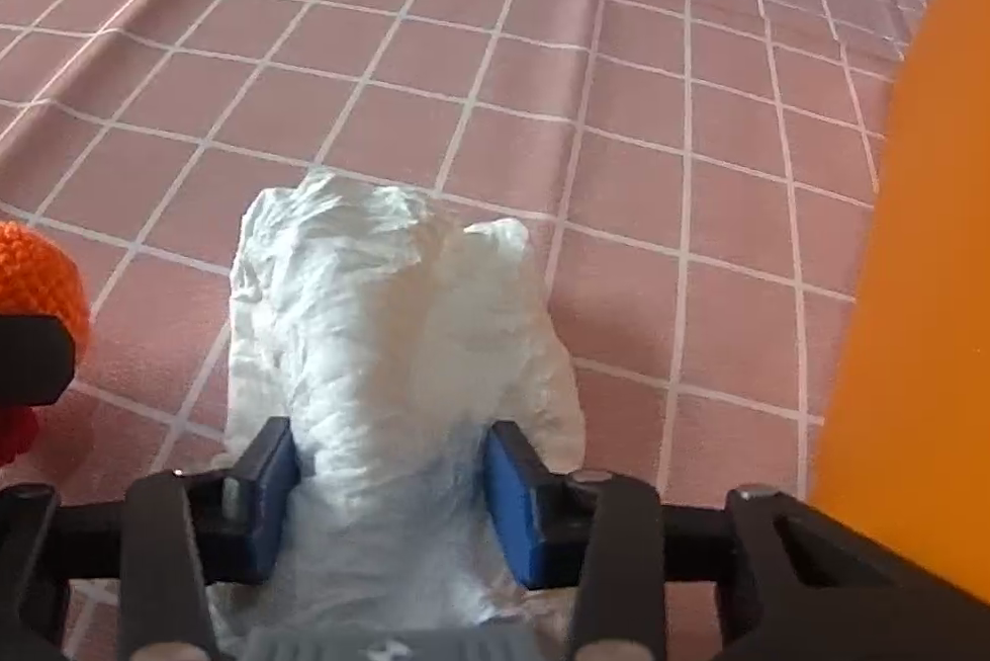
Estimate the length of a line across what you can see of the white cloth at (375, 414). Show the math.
Actual size: about 7.0 cm
Opposite edges: (228, 406), (584, 427)
Size in pixels = sqrt((584 - 228)^2 + (427 - 406)^2) = 357 px
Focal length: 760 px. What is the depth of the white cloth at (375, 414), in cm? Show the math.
Depth = focal length * actual size / size in pixels = 760 * 7.0 / 357 = 14.9 cm
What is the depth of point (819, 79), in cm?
28.1
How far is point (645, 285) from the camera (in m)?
0.21
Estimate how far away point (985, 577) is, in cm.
6.3
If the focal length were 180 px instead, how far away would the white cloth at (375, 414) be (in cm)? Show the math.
Depth = focal length * actual size / size in pixels = 180 * 7.0 / 357 = 3.5 cm
